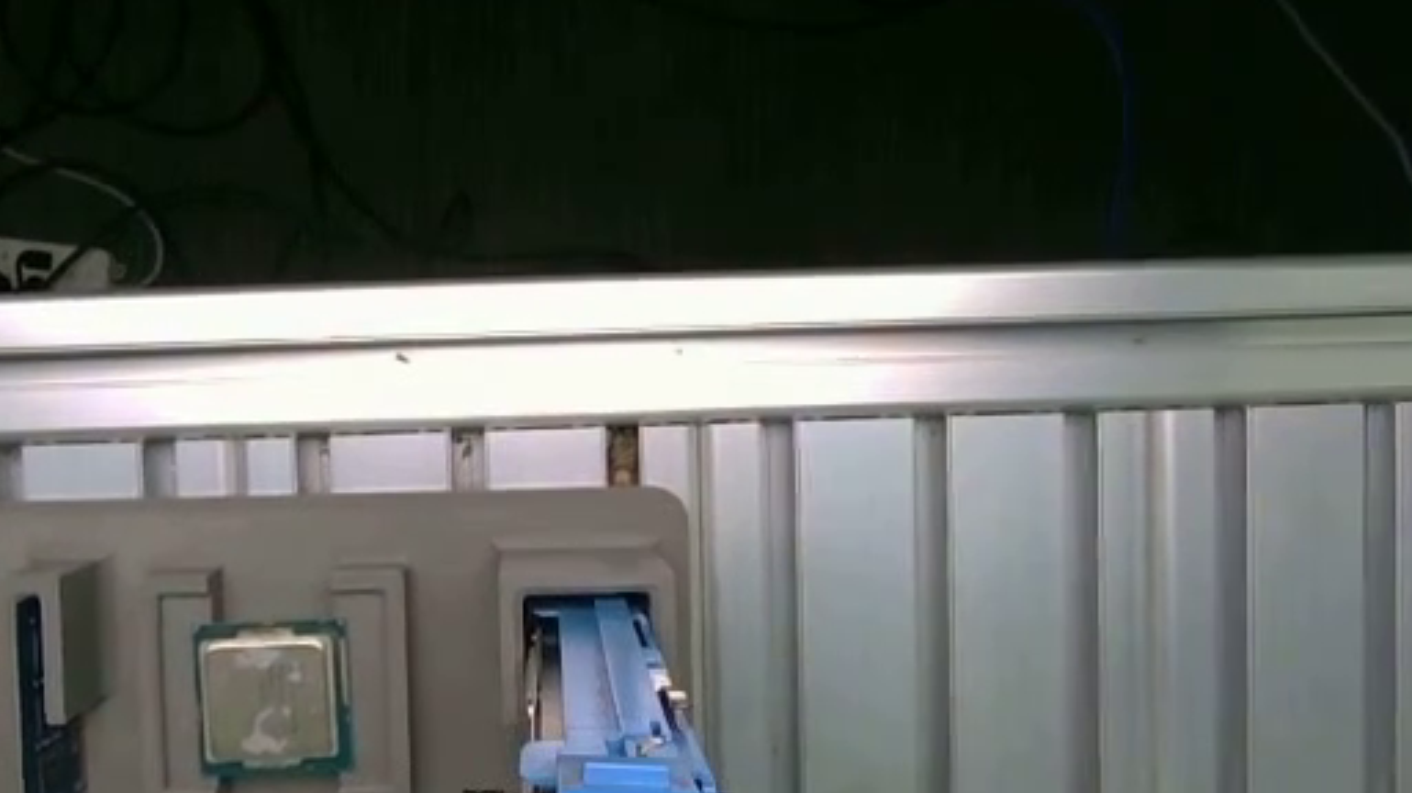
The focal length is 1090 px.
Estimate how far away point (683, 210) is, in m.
1.106
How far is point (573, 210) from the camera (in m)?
1.105
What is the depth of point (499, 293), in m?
0.279
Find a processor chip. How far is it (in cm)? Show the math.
Position in the image: (265, 678)
Edge pixels: (268, 625), (276, 768)
Size in the image = √((276 − 268)² + (768 − 625)²) = 143 px
Actual size ≈ 3.5 cm
Distance from the camera = focal length × actual size ÷ size in the image = 1090 × 3.5 ÷ 143 = 26.7 cm
